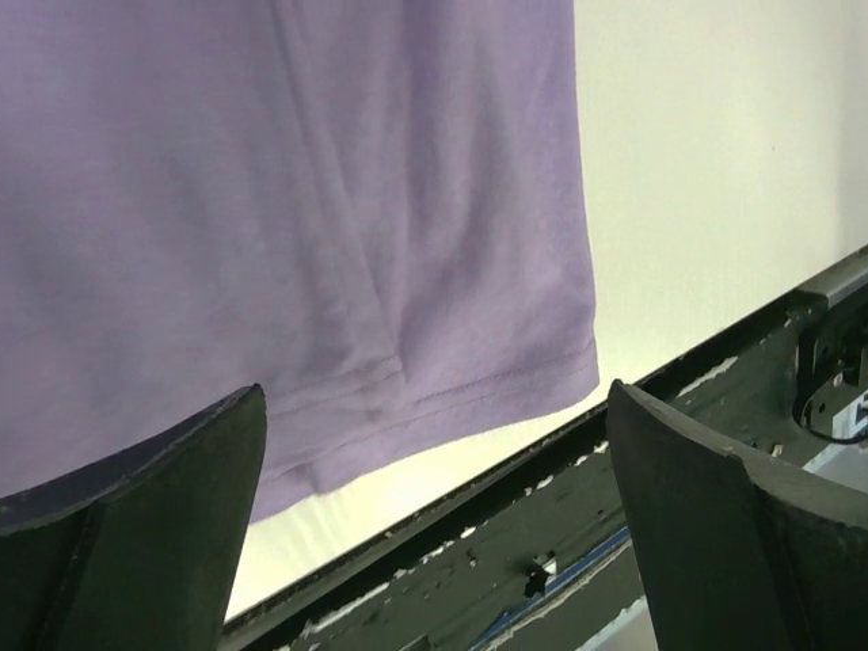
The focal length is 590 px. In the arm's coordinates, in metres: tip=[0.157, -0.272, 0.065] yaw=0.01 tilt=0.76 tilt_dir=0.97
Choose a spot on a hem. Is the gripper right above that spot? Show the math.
Hem: at (457, 393)
Going straight down, the gripper lands at: (360, 343)
Error right in the image ≈ 0.036 m
Error up in the image ≈ -0.025 m
Image right, in the arm's axes = (cos(yaw), sin(yaw)) = (cos(0.01), sin(0.01)) = (1.000, 0.010)
Image up, in the arm's axes = (-sin(yaw), cos(yaw)) = (-0.010, 1.000)
Move = error right × image right + error up × image up = 0.036 × (1.000, 0.010) + (-0.025) × (-0.010, 1.000) = (0.036, -0.025) m
Goal = tip + move = (0.157, -0.272) + (0.036, -0.025) = (0.193, -0.297) m
Distance to move = √(0.036² + (-0.025)²) = 0.044 m
Lined up (within 0.02 m)? 0.044 ≥ 0.02, so no
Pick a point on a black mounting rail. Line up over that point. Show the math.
Black mounting rail: at (756, 385)
Going straight down, the gripper lands at: (360, 343)
Error right in the image ≈ 0.231 m
Error up in the image ≈ -0.063 m
Image right, in the arm's axes = (cos(yaw), sin(yaw)) = (cos(0.01), sin(0.01)) = (1.000, 0.010)
Image up, in the arm's axes = (-sin(yaw), cos(yaw)) = (-0.010, 1.000)
Move = error right × image right + error up × image up = 0.231 × (1.000, 0.010) + (-0.063) × (-0.010, 1.000) = (0.232, -0.061) m
Goal = tip + move = (0.157, -0.272) + (0.232, -0.061) = (0.389, -0.333) m
Distance to move = √(0.232² + (-0.061)²) = 0.240 m
Lined up before moving (within 0.02 m)? 0.240 ≥ 0.02, so no
